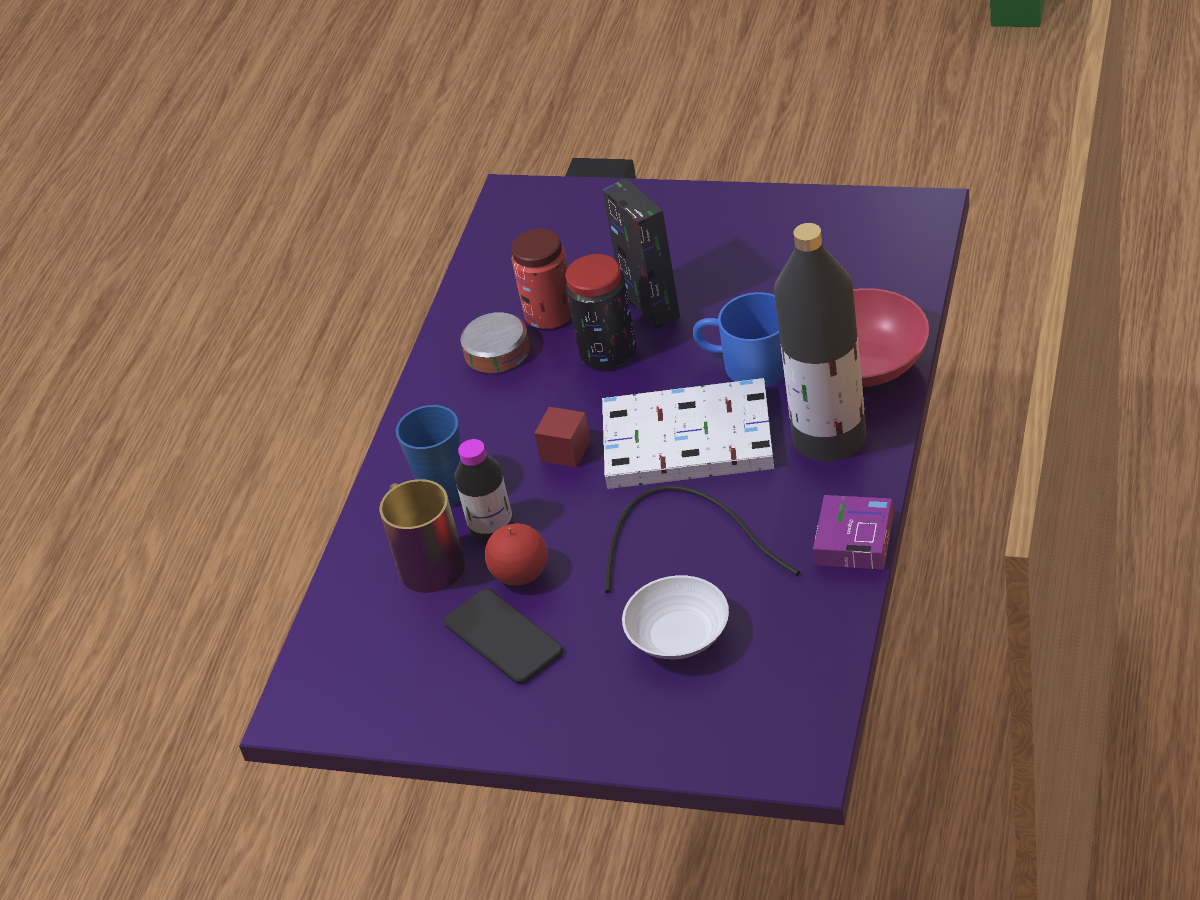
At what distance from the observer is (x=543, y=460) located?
2.751m

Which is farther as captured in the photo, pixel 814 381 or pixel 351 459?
pixel 351 459

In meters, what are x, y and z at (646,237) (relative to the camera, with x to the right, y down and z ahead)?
(0.057, -0.260, 2.798)

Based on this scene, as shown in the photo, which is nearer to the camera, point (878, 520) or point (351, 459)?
point (878, 520)

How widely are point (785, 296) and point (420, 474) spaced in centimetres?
48.4

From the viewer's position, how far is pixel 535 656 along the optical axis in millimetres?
2519

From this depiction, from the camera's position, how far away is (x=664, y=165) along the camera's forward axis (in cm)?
459.1

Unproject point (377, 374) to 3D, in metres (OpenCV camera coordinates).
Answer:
(-0.415, -0.141, 4.258)

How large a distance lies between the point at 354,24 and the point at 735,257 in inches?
94.06

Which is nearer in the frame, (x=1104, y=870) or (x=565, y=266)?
(x=565, y=266)

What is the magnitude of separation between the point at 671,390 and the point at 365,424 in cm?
147.8

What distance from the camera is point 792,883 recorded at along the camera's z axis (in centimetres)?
330.8

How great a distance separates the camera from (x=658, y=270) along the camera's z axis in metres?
2.839

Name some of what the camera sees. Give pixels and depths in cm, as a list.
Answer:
- jar [600,312]: 278.3 cm
- phone [503,636]: 254.7 cm

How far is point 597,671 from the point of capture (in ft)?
8.204

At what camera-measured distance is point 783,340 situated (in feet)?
8.476

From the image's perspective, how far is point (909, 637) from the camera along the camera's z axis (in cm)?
360.9

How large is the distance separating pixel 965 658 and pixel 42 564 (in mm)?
1625
